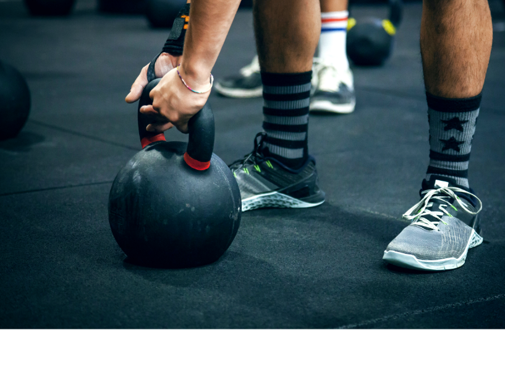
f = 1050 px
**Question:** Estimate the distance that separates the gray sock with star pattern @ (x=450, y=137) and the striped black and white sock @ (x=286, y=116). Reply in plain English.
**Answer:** The distance separating the gray sock with star pattern @ (x=450, y=137) and the striped black and white sock @ (x=286, y=116) is roughly 32 cm.

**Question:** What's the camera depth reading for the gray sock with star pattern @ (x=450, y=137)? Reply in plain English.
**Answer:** The gray sock with star pattern @ (x=450, y=137) appears at a camera distance of 173 cm.

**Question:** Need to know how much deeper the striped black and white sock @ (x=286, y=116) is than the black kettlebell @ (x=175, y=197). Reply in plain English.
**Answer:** Compared with the black kettlebell @ (x=175, y=197), the striped black and white sock @ (x=286, y=116) is farther from the lens by 32 cm.

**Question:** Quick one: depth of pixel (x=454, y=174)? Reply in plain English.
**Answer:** The distance between the camera and pixel (x=454, y=174) comes out to 174 cm.

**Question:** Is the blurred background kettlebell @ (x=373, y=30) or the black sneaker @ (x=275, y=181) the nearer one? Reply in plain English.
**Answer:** Between the blurred background kettlebell @ (x=373, y=30) and the black sneaker @ (x=275, y=181), the one closer to the camera is the black sneaker.

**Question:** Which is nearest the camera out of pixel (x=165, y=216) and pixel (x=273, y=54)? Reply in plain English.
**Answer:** Comparing pixel (x=165, y=216) and pixel (x=273, y=54), the smaller distance from the camera belongs to pixel (x=165, y=216).

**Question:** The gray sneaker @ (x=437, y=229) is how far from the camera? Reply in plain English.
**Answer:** From the look of it, the gray sneaker @ (x=437, y=229) is 168 cm from the camera.

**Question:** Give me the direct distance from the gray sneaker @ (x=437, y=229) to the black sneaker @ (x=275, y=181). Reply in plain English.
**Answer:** The distance of the gray sneaker @ (x=437, y=229) from the black sneaker @ (x=275, y=181) is about 34 cm.

